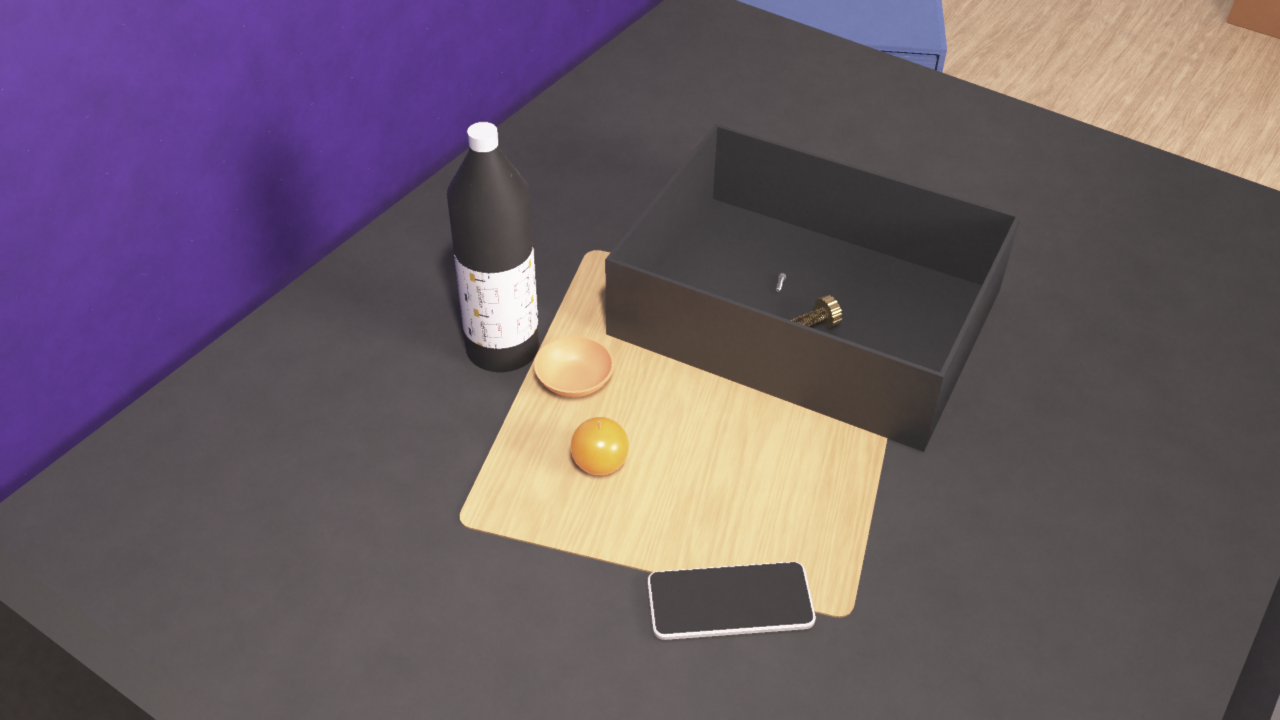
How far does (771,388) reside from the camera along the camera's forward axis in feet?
4.823

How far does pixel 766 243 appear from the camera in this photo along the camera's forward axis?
1.663 m

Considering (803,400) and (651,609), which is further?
(803,400)

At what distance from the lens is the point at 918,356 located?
1.521 meters

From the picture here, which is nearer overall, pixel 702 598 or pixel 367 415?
pixel 702 598

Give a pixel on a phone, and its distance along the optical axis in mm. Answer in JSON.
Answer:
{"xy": [730, 600], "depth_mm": 1271}

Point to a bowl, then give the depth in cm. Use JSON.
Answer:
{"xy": [574, 365], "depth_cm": 150.3}

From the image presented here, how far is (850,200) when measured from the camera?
1.620 metres

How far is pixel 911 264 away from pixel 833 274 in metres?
0.104

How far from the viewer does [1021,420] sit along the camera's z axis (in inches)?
57.42

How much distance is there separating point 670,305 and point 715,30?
0.745 meters

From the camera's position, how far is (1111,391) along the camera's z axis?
149.2 centimetres

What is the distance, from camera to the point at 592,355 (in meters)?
1.503

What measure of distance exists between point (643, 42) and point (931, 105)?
457mm

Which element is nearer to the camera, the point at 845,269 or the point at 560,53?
the point at 845,269

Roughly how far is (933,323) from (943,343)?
1.38 inches

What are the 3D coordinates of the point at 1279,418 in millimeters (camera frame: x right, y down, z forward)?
(731, 67, 1464)

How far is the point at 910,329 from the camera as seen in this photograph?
1.553 metres

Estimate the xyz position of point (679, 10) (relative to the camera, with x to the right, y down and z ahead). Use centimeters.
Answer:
(6.4, -56.7, 207.9)
